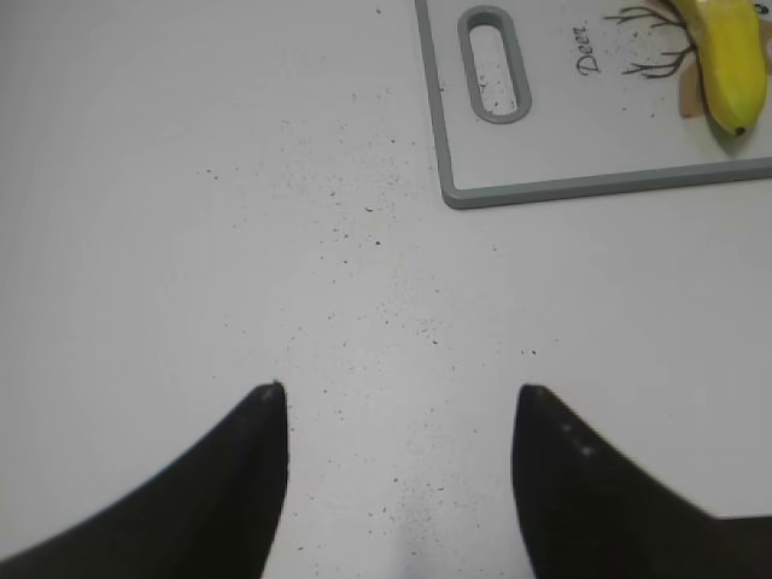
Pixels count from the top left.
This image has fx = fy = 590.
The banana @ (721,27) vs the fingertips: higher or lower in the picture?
Higher
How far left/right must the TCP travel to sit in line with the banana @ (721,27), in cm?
Right by 20.5 cm
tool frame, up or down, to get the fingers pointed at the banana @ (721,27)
Up
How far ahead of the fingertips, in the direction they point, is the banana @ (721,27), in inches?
Approx. 12.0 in
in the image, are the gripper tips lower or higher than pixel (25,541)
Higher
